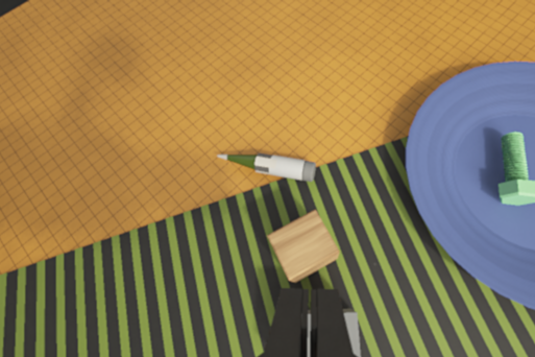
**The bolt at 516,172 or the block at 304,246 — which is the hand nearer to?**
The block sits closer.

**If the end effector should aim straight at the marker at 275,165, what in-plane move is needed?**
It needs 3.1 centimeters to the left and 2.3 centimeters up.

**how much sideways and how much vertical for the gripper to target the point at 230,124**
The move is 8.3 centimeters to the left and 5.4 centimeters up.

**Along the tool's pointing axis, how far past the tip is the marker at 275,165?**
15.2 centimeters or so.

